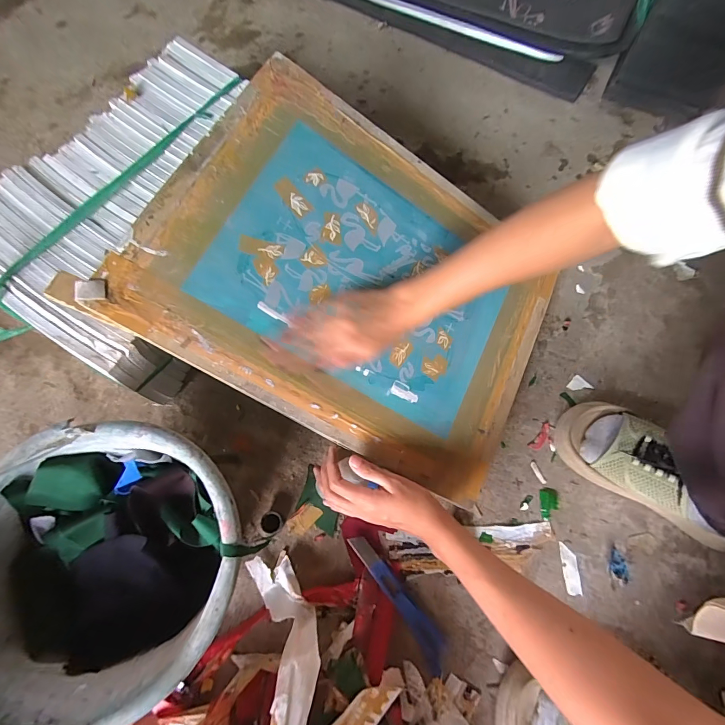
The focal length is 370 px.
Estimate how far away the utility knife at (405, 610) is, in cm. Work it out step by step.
Edges: (354, 537), (442, 673)
Actual size across the line of sight ~ 18.9 cm
Size in the image = sqrt((442 - 354)**2 + (673 - 537)**2) = 162 px
Depth = focal length * actual size / size in the image = 370 * 18.9 / 162 = 43.2 cm
